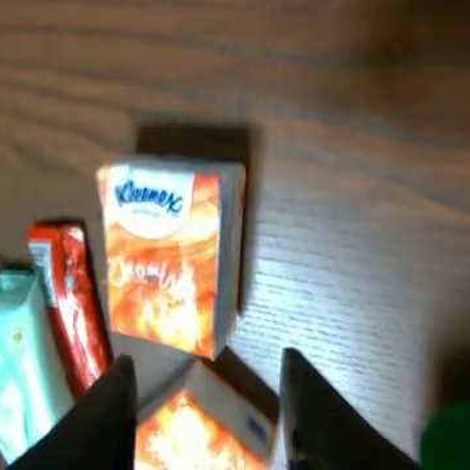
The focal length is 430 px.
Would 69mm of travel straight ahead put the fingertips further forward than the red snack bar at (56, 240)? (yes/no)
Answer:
No
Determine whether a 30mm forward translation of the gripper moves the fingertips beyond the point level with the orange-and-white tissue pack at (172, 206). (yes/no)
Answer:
No
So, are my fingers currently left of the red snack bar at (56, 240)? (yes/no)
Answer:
No
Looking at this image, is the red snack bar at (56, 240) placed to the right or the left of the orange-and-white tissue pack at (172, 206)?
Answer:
Left
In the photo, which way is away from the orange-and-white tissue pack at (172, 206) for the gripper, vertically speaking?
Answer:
Down
